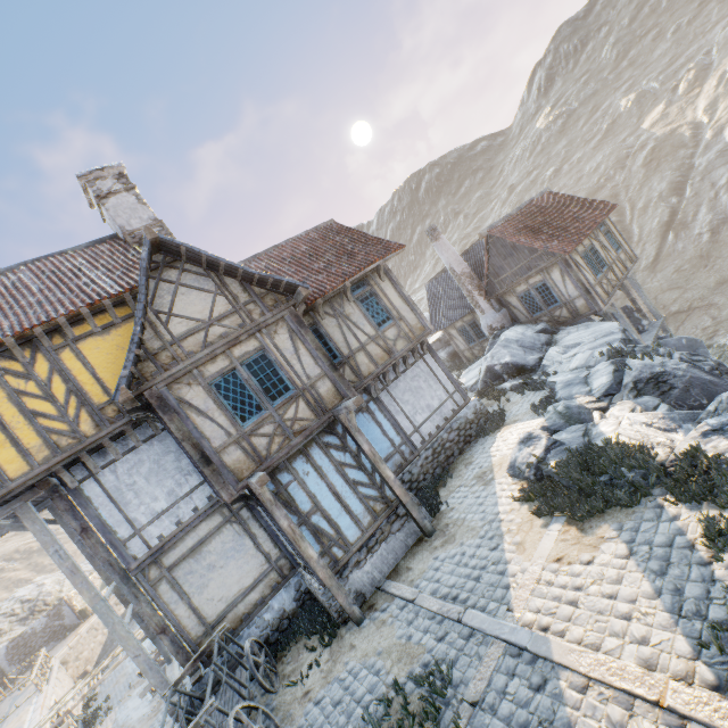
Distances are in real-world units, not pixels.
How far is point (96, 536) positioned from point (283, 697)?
5.67m

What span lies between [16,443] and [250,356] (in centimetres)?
530

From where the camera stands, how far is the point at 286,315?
9703mm

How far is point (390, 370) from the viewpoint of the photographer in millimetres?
12641

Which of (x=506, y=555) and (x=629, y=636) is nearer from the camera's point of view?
(x=629, y=636)

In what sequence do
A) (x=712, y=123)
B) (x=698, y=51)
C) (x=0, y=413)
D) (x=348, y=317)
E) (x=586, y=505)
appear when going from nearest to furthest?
(x=586, y=505), (x=0, y=413), (x=348, y=317), (x=712, y=123), (x=698, y=51)

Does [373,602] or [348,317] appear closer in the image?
[373,602]

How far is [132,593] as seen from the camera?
873cm

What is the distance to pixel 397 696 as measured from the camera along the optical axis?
5945mm

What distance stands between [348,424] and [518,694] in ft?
18.9

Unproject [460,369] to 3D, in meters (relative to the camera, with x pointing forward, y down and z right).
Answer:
(24.27, 0.34, 6.41)

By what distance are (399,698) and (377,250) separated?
1182 centimetres

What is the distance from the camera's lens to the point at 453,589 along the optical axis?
7.23 meters

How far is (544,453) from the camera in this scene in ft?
27.8

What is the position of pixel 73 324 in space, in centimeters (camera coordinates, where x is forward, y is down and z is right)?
(923, -99, -737)

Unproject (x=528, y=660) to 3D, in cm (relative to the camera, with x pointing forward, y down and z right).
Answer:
(511, 416, 231)

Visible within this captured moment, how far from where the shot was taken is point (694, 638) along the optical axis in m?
4.13

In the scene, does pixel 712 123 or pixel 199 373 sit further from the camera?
pixel 712 123

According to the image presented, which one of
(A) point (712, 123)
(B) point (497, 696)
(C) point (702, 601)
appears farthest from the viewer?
(A) point (712, 123)

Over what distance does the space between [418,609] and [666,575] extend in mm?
4425

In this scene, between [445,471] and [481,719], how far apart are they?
23.1 ft

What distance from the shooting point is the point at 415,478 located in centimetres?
1169

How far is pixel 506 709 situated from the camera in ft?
15.6
